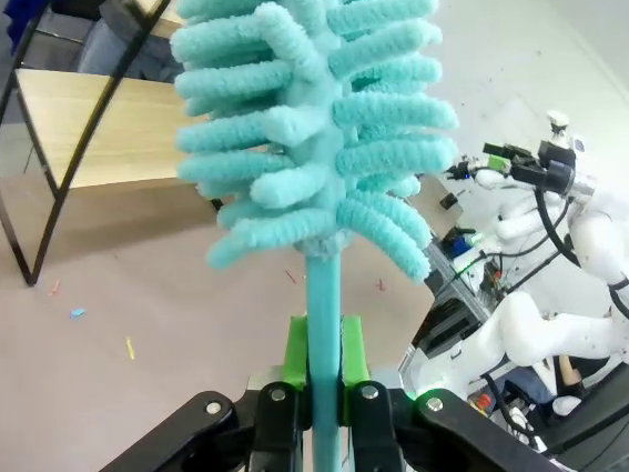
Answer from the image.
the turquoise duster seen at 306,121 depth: 3 in
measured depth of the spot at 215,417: 4 in
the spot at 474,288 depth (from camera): 76 in
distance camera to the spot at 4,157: 18 in
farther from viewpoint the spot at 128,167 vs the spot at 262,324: the spot at 262,324
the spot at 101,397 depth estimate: 15 in
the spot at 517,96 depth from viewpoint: 120 in
